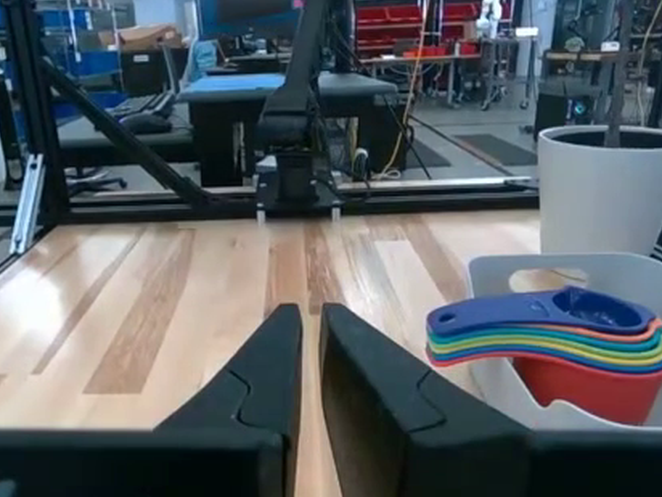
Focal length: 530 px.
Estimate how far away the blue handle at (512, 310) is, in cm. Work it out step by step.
Actual size ≈ 12.7 cm
Opposite edges: (432, 311), (646, 310)
Apparent size = √((646 − 432)² + (311 − 310)²) = 214 px
Depth = focal length × actual size ÷ apparent size = 530 × 12.7 ÷ 214 = 31.5 cm
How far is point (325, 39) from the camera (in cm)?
77.1
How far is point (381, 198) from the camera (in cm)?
78.7
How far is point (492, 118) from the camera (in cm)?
388.7
